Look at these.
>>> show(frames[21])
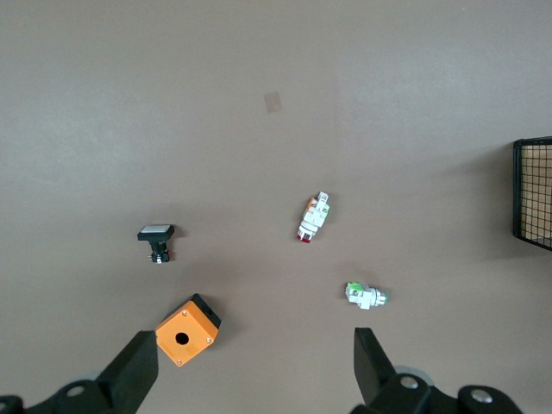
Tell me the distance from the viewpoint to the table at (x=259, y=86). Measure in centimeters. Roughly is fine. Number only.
51
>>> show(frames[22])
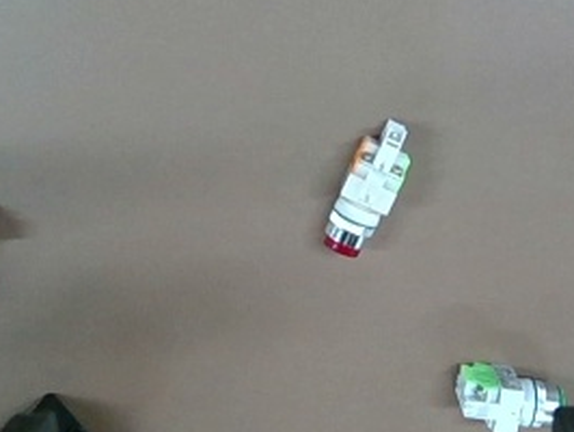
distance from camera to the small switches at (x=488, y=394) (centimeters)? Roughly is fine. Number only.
51
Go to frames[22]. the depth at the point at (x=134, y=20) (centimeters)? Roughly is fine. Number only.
50
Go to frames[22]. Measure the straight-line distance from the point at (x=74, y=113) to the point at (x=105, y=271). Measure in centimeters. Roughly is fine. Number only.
10
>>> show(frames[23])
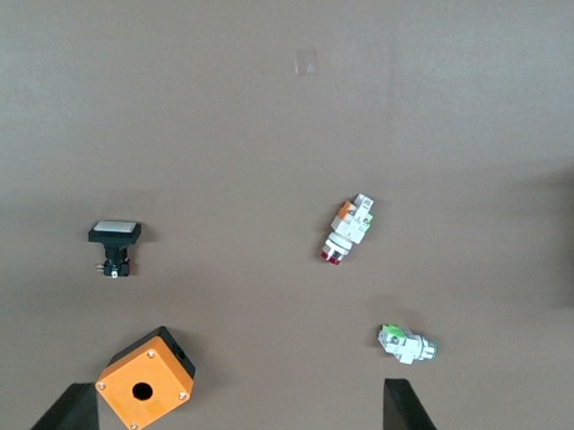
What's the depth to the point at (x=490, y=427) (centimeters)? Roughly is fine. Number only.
63
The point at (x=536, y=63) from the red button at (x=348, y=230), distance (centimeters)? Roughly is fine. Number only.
28
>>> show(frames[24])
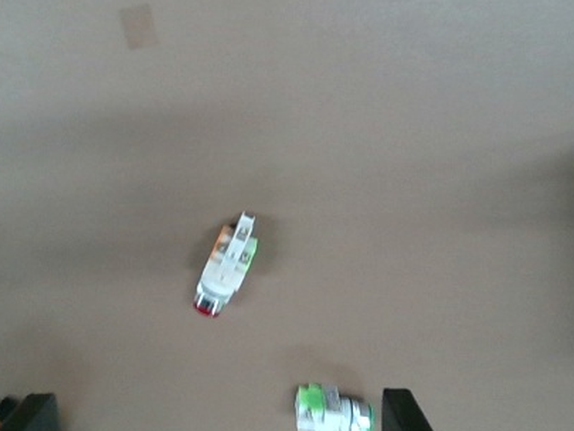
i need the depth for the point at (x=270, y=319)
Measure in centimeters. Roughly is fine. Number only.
46
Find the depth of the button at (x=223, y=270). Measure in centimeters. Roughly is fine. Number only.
41
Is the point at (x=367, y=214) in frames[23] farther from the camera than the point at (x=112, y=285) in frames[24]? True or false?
True.
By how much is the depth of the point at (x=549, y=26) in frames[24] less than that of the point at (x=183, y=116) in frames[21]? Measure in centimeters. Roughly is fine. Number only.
13
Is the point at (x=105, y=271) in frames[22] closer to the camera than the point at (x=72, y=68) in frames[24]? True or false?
False.
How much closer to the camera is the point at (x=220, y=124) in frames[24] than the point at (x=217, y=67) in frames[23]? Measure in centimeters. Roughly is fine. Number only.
11
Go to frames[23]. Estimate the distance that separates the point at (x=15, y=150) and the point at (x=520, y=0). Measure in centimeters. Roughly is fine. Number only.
58
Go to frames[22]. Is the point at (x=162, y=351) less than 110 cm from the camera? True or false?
True.
